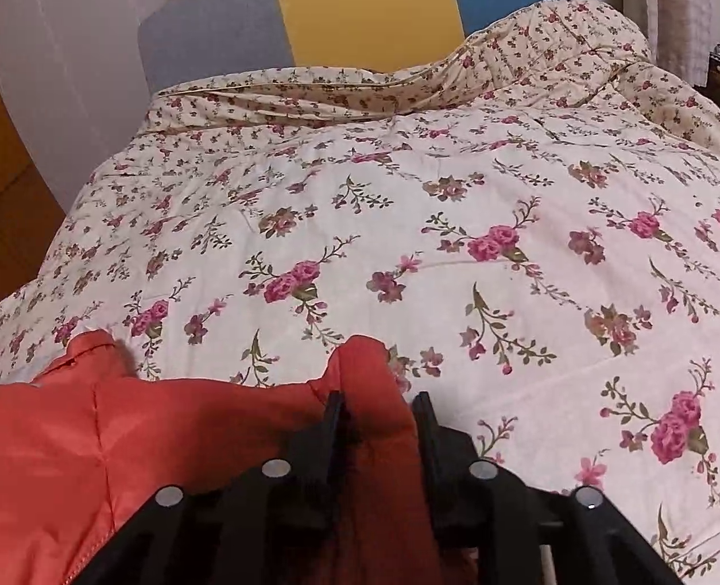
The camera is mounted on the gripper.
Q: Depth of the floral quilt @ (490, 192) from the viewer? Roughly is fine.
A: 7 inches
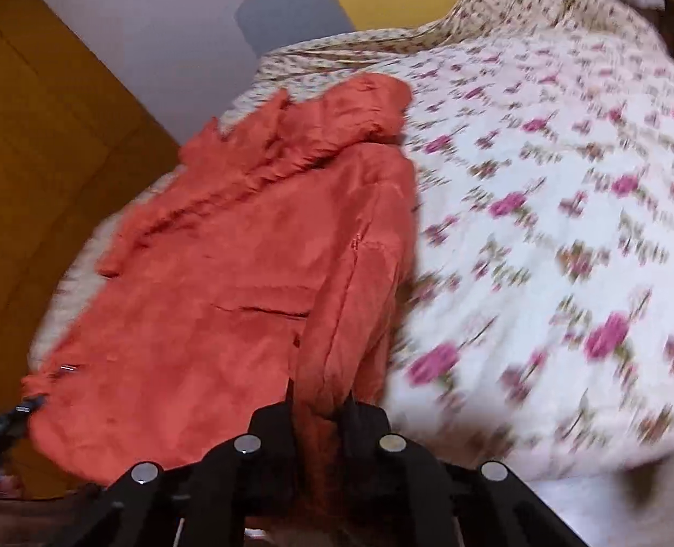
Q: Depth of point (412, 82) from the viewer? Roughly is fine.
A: 17 inches
